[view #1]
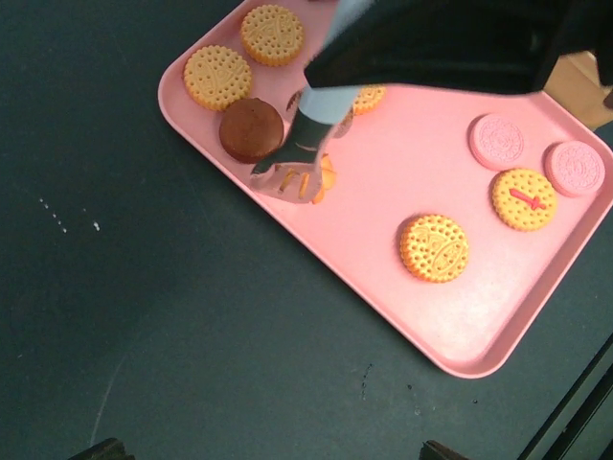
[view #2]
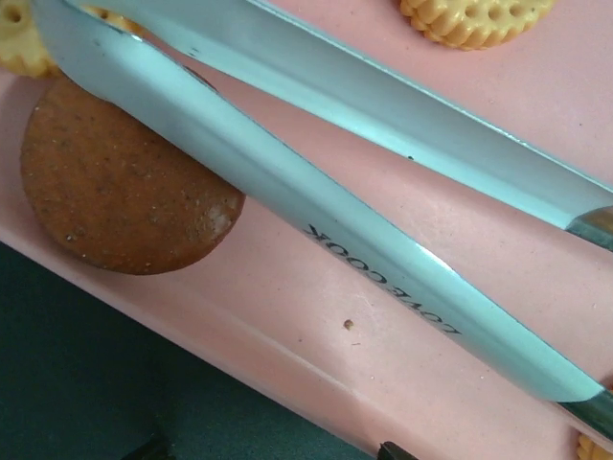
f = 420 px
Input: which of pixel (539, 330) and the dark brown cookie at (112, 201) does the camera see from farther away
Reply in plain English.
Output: Given pixel (539, 330) and the dark brown cookie at (112, 201), the farther one from the lens is pixel (539, 330).
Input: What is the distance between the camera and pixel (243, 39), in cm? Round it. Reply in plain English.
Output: Pixel (243, 39) has a depth from the camera of 8 cm.
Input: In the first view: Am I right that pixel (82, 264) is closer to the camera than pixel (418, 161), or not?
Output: Yes
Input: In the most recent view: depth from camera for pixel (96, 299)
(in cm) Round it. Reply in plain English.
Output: The camera sees pixel (96, 299) at a depth of 10 cm.
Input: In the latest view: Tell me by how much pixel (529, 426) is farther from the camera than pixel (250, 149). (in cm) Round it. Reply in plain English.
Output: The depth gap between pixel (250, 149) and the farther pixel (529, 426) is 7 cm.
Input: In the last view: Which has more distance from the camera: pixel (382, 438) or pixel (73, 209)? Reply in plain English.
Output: Measured from the camera, the farther of pixel (73, 209) and pixel (382, 438) is pixel (382, 438).
